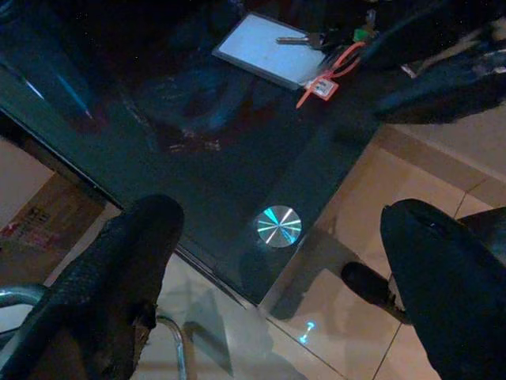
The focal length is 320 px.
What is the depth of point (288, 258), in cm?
19.9
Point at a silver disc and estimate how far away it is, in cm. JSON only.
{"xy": [277, 226], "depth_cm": 20.8}
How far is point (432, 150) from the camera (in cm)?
78.1
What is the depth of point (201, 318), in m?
0.727
